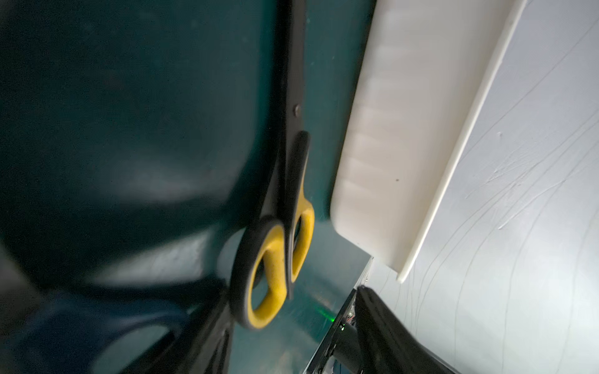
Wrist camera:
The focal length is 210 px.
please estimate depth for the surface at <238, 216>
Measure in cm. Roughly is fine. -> 8 cm
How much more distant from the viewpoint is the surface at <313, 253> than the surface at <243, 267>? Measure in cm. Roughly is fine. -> 10 cm
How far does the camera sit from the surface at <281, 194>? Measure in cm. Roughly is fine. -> 9 cm
